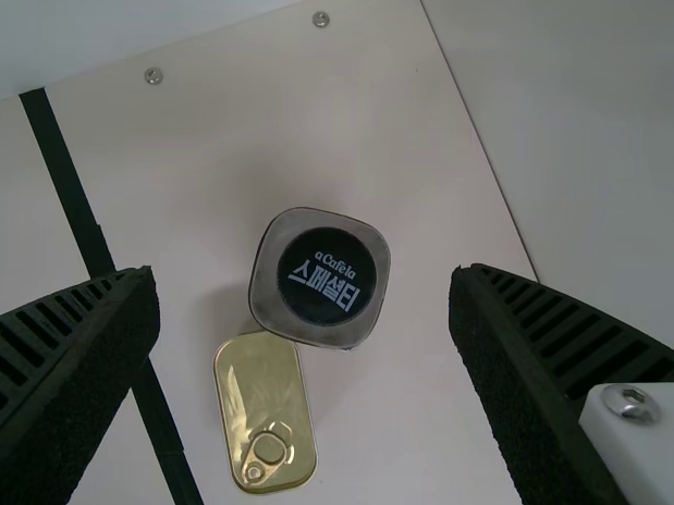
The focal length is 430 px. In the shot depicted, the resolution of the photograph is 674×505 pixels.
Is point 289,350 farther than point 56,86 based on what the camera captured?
No

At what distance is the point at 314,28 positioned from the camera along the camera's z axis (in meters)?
0.34

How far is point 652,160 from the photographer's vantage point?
0.693 ft

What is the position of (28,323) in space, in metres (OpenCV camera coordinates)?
(-0.063, 0.014, 0.086)

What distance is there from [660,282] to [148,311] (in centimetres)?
26.0

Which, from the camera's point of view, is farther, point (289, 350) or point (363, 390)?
point (363, 390)

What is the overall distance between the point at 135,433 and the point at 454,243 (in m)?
0.28

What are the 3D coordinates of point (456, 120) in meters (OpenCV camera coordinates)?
(0.098, -0.108, 0.348)

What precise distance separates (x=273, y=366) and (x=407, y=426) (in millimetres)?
123

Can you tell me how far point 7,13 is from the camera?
25.1cm

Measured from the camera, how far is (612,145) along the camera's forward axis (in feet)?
0.76

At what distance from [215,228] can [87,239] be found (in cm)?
9.4

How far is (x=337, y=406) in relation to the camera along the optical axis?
0.32 metres

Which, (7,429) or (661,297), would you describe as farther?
(661,297)

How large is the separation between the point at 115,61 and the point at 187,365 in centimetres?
24.0

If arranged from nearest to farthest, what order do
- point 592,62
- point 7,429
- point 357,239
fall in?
point 7,429, point 357,239, point 592,62

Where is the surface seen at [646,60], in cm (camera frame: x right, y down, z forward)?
(14.2, -8.8, 19.5)

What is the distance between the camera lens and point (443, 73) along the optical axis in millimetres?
350

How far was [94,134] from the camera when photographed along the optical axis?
0.32m

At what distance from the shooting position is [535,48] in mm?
256

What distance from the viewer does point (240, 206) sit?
0.33 m

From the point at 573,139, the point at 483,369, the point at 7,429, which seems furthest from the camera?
the point at 573,139

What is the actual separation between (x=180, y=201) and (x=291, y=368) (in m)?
0.15
